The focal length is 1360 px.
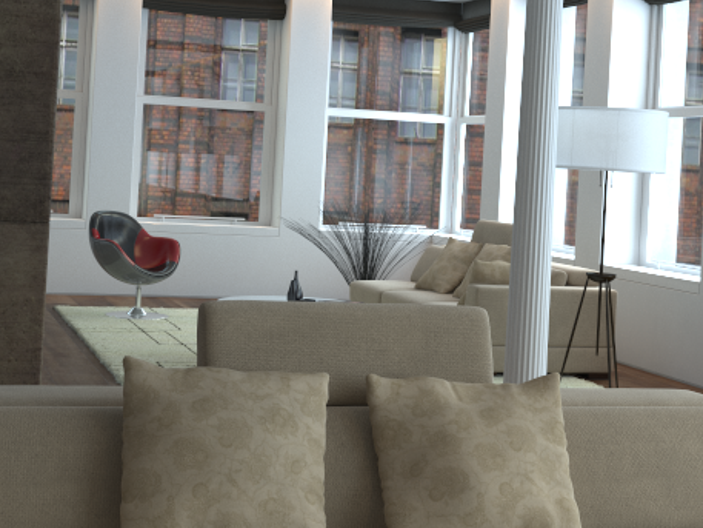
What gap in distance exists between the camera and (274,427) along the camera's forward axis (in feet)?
10.6

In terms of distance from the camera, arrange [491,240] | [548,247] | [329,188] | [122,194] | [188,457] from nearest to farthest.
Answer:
1. [188,457]
2. [548,247]
3. [491,240]
4. [122,194]
5. [329,188]

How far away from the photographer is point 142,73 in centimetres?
1274

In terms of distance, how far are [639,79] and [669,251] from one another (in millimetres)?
1327

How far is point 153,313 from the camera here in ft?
36.2

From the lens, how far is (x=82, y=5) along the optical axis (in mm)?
12504

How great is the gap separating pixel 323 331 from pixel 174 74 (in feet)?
31.7

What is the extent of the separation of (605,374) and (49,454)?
20.7 feet

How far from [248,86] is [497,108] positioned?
256 centimetres

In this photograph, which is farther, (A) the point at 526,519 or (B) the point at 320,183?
(B) the point at 320,183

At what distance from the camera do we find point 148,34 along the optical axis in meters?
12.7

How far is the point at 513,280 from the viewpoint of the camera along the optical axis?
599 centimetres

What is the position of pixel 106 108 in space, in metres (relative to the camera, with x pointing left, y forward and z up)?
(2.23, 12.31, 1.41)

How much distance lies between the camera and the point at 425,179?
1368cm

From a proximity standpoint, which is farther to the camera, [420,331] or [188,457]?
[420,331]

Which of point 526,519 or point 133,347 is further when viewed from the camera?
point 133,347

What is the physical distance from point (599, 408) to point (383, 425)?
2.20 feet

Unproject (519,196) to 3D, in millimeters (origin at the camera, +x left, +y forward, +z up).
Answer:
(-730, 5956, 297)

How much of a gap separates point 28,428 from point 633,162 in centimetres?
540

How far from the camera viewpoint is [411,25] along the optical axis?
13397 millimetres

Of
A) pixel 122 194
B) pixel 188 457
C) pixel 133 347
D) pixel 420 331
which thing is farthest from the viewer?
pixel 122 194

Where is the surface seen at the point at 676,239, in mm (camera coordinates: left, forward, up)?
(-2322, 9830, 182)

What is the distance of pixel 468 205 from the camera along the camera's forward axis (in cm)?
1341
